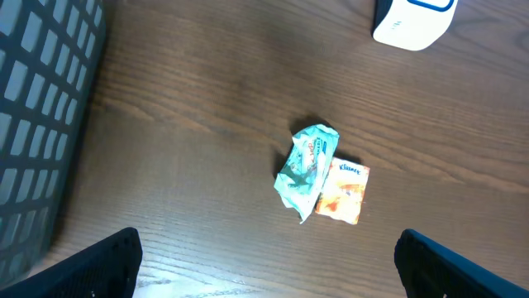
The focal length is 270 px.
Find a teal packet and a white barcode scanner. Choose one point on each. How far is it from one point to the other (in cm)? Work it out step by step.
Teal packet: at (298, 185), depth ~ 31.4 cm
White barcode scanner: at (412, 21), depth ~ 35.6 cm
Offset in the image plane ~ 26.6 cm
Depth offset = 35.6 - 31.4 = 4.2 cm
Total distance = sqrt(offset in the image plane**2 + depth offset**2) = sqrt(26.6**2 + 4.2**2) = 26.9 cm
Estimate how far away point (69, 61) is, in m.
0.243
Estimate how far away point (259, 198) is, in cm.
34.6
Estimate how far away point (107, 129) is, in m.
0.323
